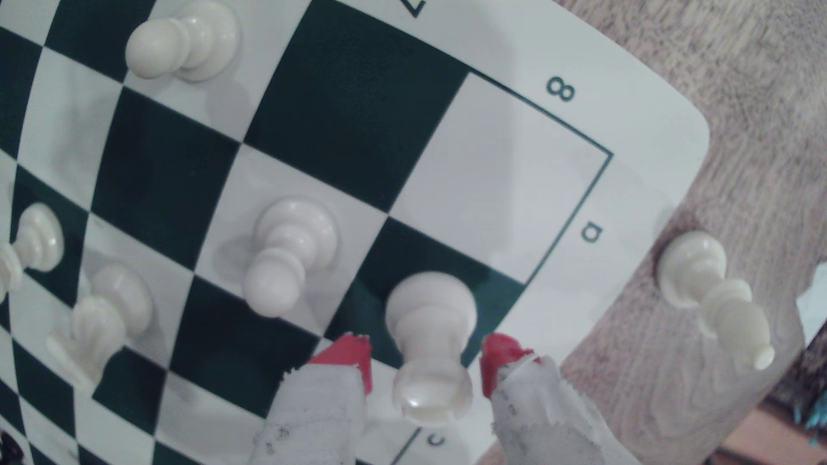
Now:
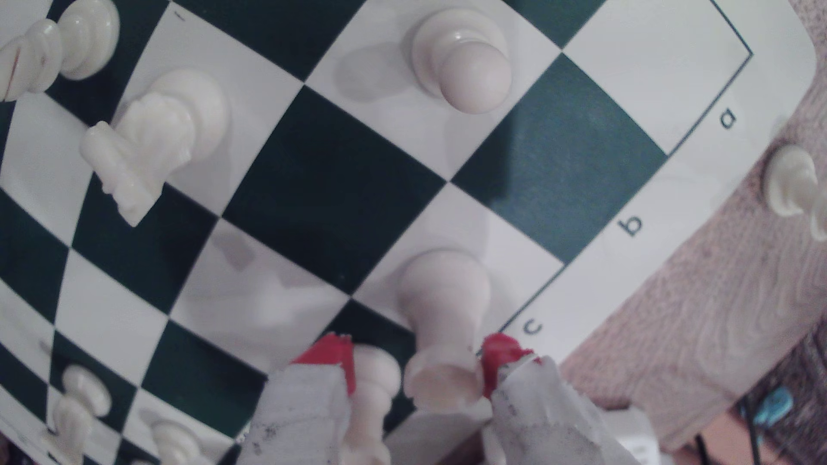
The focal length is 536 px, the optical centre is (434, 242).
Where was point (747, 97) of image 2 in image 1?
[614, 202]
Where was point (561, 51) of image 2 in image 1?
[389, 215]
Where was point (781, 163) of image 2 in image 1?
[673, 258]
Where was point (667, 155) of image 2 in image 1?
[524, 285]
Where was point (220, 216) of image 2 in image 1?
[170, 369]
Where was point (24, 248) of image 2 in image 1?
[43, 384]
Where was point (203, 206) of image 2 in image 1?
[156, 362]
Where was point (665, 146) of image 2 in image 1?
[520, 276]
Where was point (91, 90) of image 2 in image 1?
[60, 276]
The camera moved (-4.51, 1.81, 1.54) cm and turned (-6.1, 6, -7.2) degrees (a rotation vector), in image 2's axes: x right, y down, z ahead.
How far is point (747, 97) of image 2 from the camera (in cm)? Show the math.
Same point in image 1: (614, 202)
Lens distortion: too large to triangulate
Estimated depth ~ 10.2 cm
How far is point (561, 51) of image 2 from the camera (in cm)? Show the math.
Same point in image 1: (389, 215)
Lens distortion: too large to triangulate
Estimated depth ~ 9.7 cm
